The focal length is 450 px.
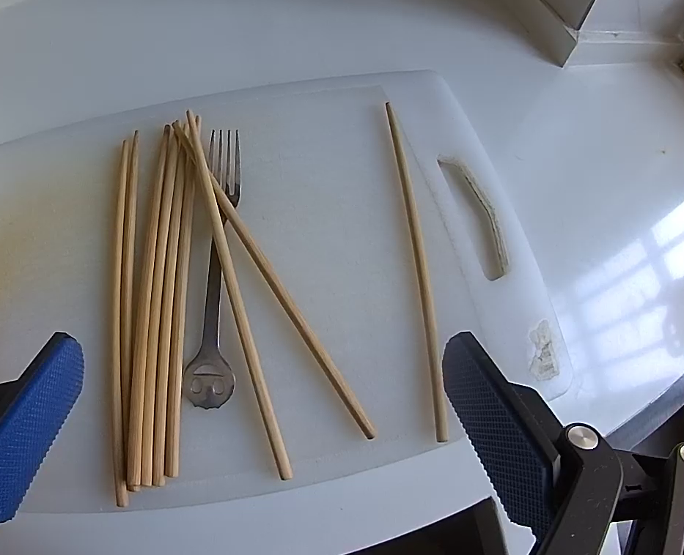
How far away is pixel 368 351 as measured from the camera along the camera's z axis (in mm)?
260

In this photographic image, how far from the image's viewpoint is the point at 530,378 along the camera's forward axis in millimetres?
271

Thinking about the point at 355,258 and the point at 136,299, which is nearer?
the point at 136,299

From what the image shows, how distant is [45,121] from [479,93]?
1.232 ft

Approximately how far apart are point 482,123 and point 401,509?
0.296 metres

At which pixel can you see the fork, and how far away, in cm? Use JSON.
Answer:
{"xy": [215, 266], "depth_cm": 25.7}

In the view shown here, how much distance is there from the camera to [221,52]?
340mm

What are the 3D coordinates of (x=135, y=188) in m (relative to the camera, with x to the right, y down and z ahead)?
(-0.135, -0.057, 0.269)

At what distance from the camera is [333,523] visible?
0.747 ft

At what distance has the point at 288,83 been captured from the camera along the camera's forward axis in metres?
0.325

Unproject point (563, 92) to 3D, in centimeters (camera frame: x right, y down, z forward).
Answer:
(23.2, -17.5, 39.0)

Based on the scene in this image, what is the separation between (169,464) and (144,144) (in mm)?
215

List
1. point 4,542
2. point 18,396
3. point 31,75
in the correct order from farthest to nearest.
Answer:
1. point 31,75
2. point 4,542
3. point 18,396

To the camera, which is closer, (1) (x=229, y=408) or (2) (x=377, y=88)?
(1) (x=229, y=408)

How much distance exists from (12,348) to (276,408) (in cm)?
16.9

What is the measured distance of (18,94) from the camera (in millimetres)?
299

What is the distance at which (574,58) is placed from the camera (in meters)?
0.398

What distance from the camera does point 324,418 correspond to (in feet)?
0.797
